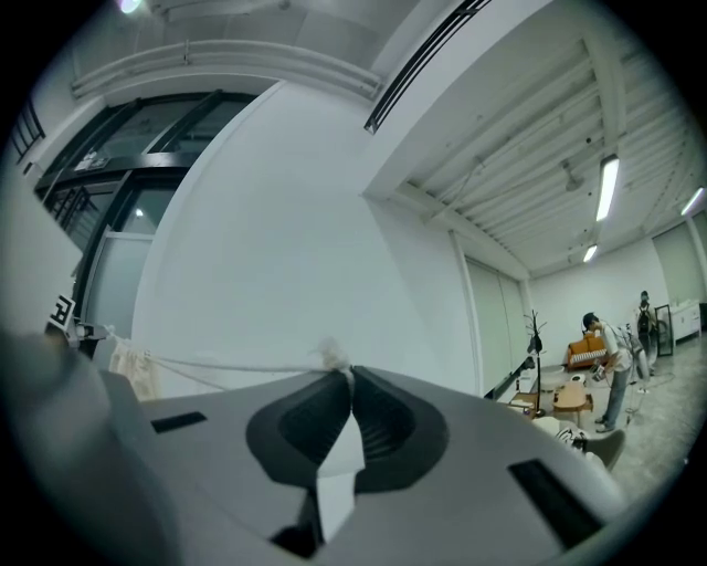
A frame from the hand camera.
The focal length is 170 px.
[request] How far is pixel (257,146) located from pixel (376,203), in centimetres?
[reply] 97.1
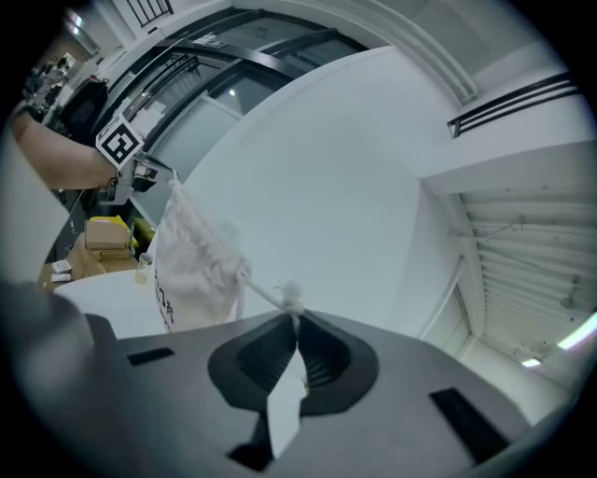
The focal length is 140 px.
[request] How far is pixel (298,255) located from pixel (298,141), in centimetres?
[reply] 64.7
